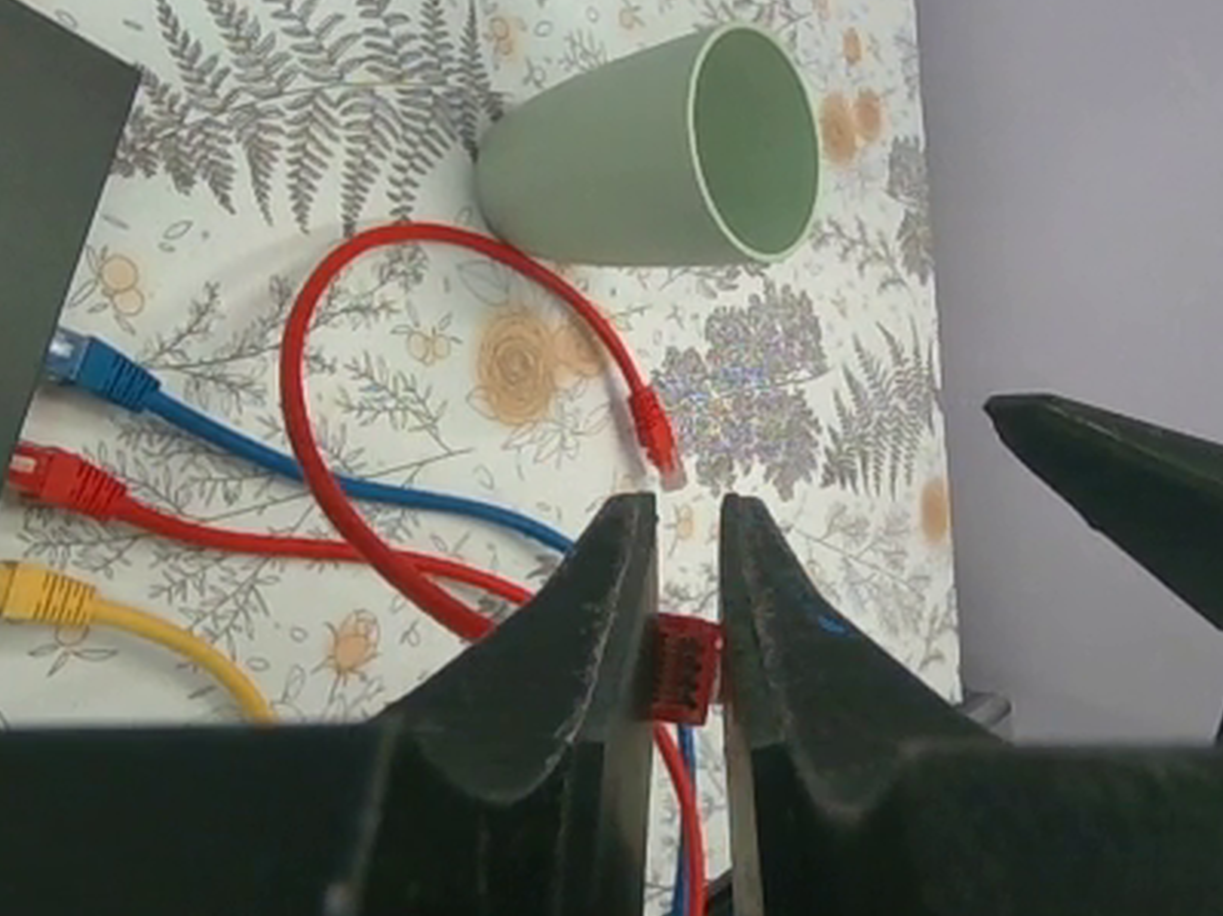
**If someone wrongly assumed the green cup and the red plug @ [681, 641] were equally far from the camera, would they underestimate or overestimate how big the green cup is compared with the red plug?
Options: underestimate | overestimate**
underestimate

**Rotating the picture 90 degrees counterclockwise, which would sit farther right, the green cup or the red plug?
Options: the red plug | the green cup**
the red plug

